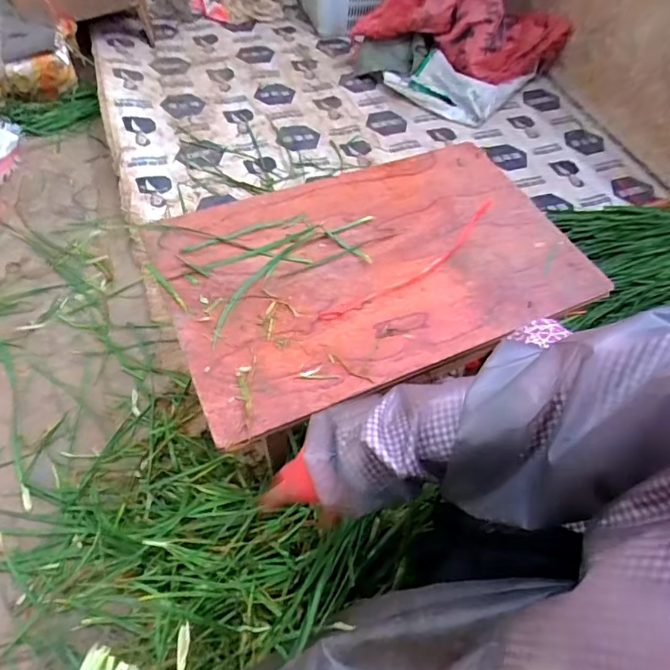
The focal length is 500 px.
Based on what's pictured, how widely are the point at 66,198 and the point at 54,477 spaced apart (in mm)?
886

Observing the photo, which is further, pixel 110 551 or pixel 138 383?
pixel 138 383

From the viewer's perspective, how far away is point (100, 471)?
0.95m

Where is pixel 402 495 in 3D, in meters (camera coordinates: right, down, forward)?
(0.062, 0.147, 0.454)

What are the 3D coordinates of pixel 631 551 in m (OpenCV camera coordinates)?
(0.154, 0.113, 0.256)

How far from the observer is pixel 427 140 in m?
1.61

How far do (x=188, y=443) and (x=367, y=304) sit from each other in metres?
0.47

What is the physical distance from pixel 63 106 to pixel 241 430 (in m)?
1.66

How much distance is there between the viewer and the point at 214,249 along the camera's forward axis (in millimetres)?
740

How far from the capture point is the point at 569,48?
1640 mm

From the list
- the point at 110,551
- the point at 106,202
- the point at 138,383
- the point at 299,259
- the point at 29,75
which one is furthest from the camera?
the point at 29,75

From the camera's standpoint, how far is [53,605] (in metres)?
0.82

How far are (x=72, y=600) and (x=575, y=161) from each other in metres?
1.70

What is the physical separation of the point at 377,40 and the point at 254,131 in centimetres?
66.0

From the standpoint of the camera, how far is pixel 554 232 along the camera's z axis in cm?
79.2

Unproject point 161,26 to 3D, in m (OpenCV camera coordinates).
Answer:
(-0.741, -1.316, 2.165)

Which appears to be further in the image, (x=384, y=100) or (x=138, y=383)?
(x=384, y=100)

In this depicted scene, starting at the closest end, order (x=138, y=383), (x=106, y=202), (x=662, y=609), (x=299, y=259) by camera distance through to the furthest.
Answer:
(x=662, y=609), (x=299, y=259), (x=138, y=383), (x=106, y=202)

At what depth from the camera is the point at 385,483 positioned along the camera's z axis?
45.2 cm

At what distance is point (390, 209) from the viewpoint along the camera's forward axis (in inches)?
31.95

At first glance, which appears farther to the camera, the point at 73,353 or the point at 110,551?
the point at 73,353

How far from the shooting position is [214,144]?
1.58 meters

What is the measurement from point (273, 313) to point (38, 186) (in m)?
1.26
